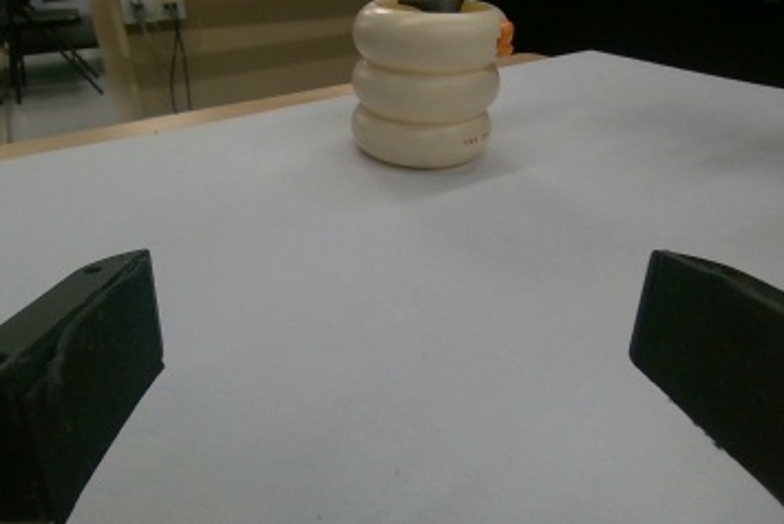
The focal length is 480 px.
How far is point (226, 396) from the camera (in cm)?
17.8
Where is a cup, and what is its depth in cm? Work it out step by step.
Position in the image: (427, 85)
Opposite edges: (352, 78), (497, 84)
Apparent size = sqrt((497 - 352)^2 + (84 - 78)^2) = 145 px
Real size: about 9.8 cm
Distance from the camera = focal length * real size / apparent size = 480 * 9.8 / 145 = 32.4 cm
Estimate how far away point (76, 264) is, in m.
0.24
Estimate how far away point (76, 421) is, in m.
0.07
